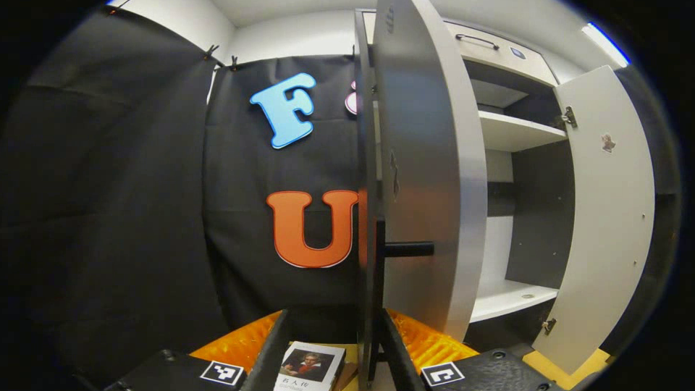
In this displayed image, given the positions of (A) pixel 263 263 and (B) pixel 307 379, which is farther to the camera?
(A) pixel 263 263

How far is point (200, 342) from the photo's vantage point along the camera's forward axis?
21.04 inches

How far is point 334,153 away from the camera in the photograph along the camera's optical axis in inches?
29.70

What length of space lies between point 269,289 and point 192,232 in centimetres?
34.5

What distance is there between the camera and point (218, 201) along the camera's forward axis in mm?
709

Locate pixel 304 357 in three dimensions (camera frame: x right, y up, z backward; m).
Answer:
(-0.115, -0.495, -0.476)

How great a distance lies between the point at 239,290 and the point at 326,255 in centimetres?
35.6

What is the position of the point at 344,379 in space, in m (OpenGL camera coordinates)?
(-0.001, -0.545, -0.428)

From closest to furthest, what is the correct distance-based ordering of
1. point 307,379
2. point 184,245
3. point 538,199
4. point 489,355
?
1. point 489,355
2. point 307,379
3. point 538,199
4. point 184,245

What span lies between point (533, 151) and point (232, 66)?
1.14m

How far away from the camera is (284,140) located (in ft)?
2.46

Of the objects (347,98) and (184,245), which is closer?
(184,245)

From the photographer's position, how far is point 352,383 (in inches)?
16.37

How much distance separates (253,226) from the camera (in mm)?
714

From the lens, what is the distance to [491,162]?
0.59 metres

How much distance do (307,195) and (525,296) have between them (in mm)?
709

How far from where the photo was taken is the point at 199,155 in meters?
0.68

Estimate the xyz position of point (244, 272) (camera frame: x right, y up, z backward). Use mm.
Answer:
(-354, -295, -697)

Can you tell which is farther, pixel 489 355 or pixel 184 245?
pixel 184 245

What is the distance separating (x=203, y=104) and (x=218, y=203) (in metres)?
0.43

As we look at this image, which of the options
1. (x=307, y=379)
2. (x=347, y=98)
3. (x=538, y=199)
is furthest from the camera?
(x=347, y=98)

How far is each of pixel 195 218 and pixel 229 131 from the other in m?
0.37

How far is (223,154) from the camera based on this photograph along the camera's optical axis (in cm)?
72.4
